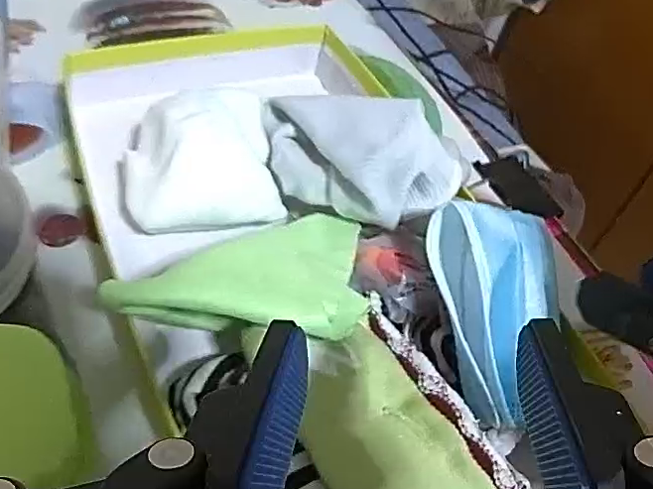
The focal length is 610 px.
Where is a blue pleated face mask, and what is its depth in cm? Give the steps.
Pixel: (489, 258)
Edges: (485, 205), (506, 427)
Span in the image = √((506 − 485)² + (427 − 205)²) = 223 px
Actual span ≈ 8.0 cm
Distance from the camera = focal length × actual span / span in the image = 610 × 8.0 / 223 = 21.9 cm
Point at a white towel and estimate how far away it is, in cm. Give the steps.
Pixel: (368, 160)
Edges: (270, 162), (461, 162)
Span in the image = 461 − 270 = 191 px
Actual span ≈ 7.7 cm
Distance from the camera = focal length × actual span / span in the image = 610 × 7.7 / 191 = 24.6 cm
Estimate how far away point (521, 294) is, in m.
0.214
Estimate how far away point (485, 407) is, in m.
0.199
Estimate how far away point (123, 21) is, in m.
0.346
